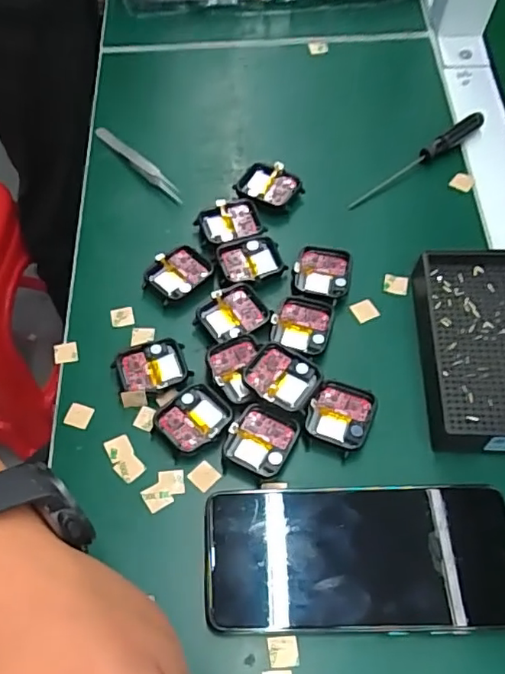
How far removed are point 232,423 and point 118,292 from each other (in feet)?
0.45

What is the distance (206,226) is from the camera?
443 millimetres

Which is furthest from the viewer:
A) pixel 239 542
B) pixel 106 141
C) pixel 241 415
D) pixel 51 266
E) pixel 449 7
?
pixel 51 266

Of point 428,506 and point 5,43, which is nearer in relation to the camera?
point 428,506

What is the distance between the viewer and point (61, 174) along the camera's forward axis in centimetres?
84.3

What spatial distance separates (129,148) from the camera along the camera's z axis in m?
0.49

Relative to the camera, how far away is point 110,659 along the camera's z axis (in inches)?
5.99

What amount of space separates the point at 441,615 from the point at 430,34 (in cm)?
51.1

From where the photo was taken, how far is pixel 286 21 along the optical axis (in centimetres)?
62.1

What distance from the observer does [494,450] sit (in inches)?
13.38

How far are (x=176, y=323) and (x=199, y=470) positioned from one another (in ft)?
0.37

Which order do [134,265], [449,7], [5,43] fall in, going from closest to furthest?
1. [134,265]
2. [449,7]
3. [5,43]

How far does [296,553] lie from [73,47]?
0.59 m

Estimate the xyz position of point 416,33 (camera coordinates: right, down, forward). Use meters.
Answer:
(0.138, -0.254, 0.595)

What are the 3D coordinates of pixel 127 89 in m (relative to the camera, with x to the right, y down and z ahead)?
(-0.117, -0.206, 0.545)

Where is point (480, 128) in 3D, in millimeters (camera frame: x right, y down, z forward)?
(171, -149, 512)

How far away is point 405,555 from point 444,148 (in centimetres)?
33.3

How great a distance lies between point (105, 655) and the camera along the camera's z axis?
0.503ft

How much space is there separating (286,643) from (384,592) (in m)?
0.06

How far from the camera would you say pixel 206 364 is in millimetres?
363

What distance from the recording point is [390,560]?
0.29 meters

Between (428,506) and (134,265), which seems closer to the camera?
(428,506)

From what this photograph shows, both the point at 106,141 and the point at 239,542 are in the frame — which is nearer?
the point at 239,542
